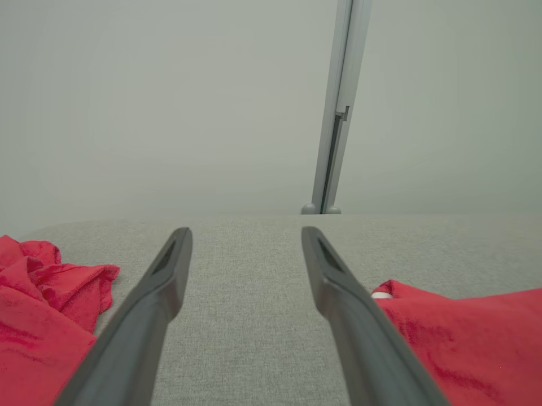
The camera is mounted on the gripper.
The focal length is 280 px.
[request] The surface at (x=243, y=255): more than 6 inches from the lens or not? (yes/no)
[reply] Yes
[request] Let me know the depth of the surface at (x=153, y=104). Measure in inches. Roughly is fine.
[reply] 26 inches
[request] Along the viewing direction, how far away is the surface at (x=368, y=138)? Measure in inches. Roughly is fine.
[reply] 29 inches
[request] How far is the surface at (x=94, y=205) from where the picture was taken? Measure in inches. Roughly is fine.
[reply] 29 inches
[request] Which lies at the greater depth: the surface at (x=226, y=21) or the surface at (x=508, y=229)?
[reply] The surface at (x=226, y=21)
